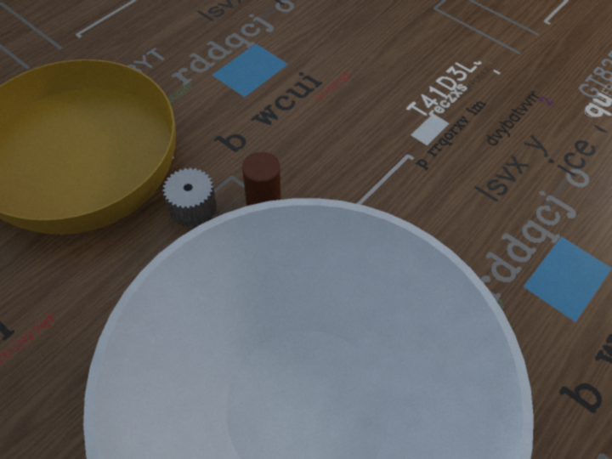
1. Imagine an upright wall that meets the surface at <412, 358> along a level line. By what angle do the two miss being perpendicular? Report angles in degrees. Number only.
34
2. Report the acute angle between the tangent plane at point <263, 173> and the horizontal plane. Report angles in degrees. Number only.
0
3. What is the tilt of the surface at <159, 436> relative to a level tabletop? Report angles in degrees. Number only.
39
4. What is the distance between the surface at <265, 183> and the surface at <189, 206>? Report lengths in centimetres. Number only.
5.4
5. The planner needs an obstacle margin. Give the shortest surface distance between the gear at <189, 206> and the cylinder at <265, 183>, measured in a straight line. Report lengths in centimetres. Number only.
2.1
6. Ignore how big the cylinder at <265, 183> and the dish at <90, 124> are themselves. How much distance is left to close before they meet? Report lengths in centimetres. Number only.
5.7
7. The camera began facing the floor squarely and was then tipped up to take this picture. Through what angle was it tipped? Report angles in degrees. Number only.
33
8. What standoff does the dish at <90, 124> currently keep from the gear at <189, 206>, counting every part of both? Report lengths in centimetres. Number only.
0.8
